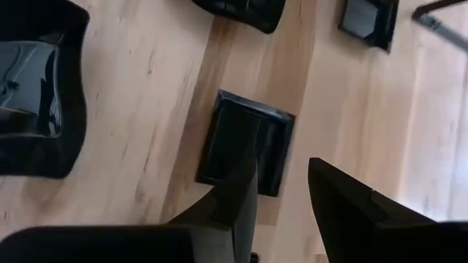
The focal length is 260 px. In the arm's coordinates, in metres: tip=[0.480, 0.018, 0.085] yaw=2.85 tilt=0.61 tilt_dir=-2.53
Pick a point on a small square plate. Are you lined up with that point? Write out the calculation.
Small square plate: at (244, 142)
Spot straight below the gripper: (228, 160)
Gap right in the picture ≈ 0.012 m
Gap up in the picture ≈ 0.013 m
Picture right, in the arm's axes = (cos(yaw), sin(yaw)) = (cos(2.85), sin(2.85)) = (-0.958, 0.287)
Picture up, in the arm's axes = (-sin(yaw), cos(yaw)) = (-0.287, -0.958)
Move = gap right × picture right + gap up × picture up = 0.012 × (-0.958, 0.287) + 0.013 × (-0.287, -0.958) = (-0.015, -0.009) m
New position = tip + move = (0.480, 0.018) + (-0.015, -0.009) = (0.465, 0.009) m
Distance to move = √((-0.015)² + (-0.009)²) = 0.017 m
Lined up (within 0.02 m)? 0.017 < 0.02, so yes
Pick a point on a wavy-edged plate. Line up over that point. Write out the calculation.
Wavy-edged plate: at (36, 91)
Spot straight below the gripper: (228, 160)
Gap right in the picture ≈ -0.111 m
Gap up in the picture ≈ 0.039 m
Picture right, in the arm's axes = (cos(yaw), sin(yaw)) = (cos(2.85), sin(2.85)) = (-0.958, 0.287)
Picture up, in the arm's axes = (-sin(yaw), cos(yaw)) = (-0.287, -0.958)
Move = gap right × picture right + gap up × picture up = -0.111 × (-0.958, 0.287) + 0.039 × (-0.287, -0.958) = (0.095, -0.069) m
New position = tip + move = (0.480, 0.018) + (0.095, -0.069) = (0.575, -0.051) m
Distance to move = √(0.095² + (-0.069)²) = 0.117 m
Lined up before moving (within 0.02 m)? 0.117 ≥ 0.02, so no
